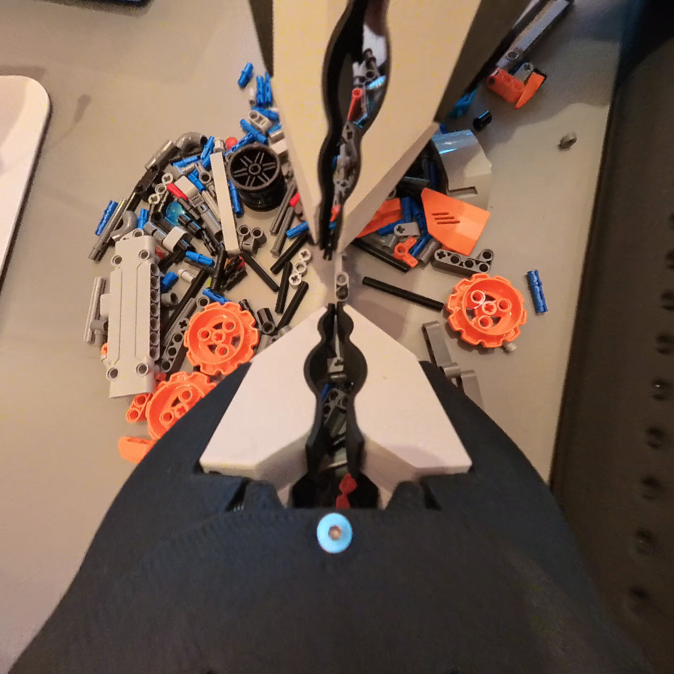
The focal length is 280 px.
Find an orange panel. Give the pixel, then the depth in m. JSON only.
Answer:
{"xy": [456, 218], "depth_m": 0.154}

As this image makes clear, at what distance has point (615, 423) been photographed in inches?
5.04

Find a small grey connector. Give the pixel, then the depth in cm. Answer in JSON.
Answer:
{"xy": [342, 286], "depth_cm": 14.6}

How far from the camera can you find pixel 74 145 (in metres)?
0.193

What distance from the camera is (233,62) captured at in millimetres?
201

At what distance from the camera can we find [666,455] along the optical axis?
0.401 feet

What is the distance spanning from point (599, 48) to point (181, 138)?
281 millimetres

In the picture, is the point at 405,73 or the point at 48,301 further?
the point at 48,301

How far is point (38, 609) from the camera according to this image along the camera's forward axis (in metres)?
0.139

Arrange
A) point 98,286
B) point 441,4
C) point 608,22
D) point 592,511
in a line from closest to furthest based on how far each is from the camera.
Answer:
point 441,4 → point 592,511 → point 98,286 → point 608,22

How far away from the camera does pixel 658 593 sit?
0.113 m

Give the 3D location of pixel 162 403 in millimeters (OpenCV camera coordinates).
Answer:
(-91, 35, 147)

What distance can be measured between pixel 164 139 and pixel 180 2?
12.2cm

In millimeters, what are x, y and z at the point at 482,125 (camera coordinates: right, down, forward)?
(91, -132, 176)

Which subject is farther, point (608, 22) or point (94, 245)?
point (608, 22)

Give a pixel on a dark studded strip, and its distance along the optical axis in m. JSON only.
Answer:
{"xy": [627, 328], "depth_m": 0.136}

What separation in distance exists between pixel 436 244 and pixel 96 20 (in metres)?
0.308

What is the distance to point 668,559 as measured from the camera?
0.376 ft

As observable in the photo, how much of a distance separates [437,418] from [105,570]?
73 millimetres

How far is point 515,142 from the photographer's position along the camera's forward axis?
0.178 m
